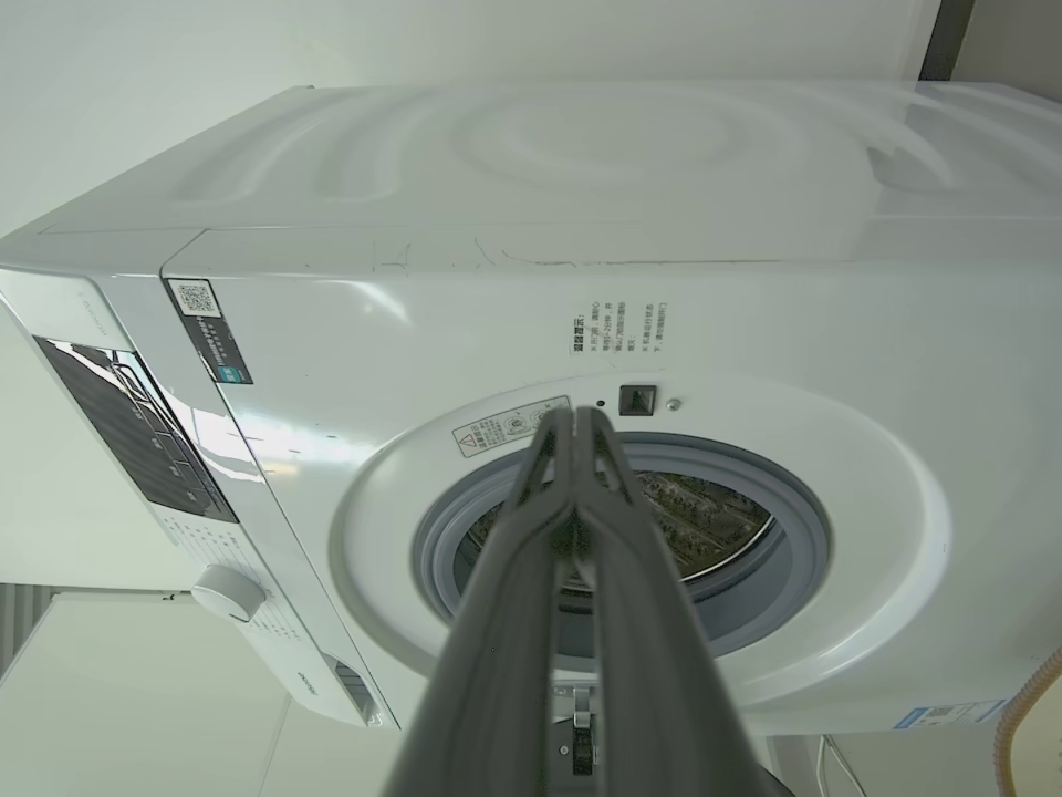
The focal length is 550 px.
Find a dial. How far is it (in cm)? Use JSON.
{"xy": [229, 592], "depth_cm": 44.5}
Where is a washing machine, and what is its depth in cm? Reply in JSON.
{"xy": [860, 287], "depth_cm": 27.2}
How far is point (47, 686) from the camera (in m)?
1.174
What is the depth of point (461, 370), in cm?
30.3
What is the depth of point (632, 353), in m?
0.295
